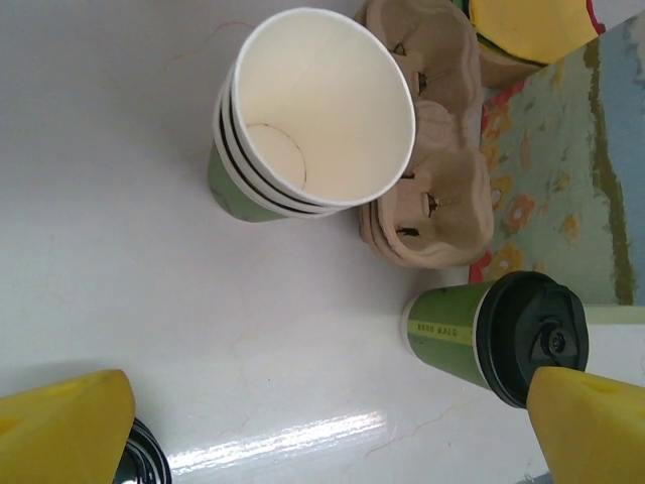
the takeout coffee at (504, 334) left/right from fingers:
Right 11cm
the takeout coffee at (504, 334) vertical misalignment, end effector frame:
Down 8cm
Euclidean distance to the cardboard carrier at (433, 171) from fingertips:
27cm
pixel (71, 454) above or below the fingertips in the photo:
Below
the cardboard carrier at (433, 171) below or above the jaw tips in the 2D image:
Above
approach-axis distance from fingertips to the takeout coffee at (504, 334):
12cm
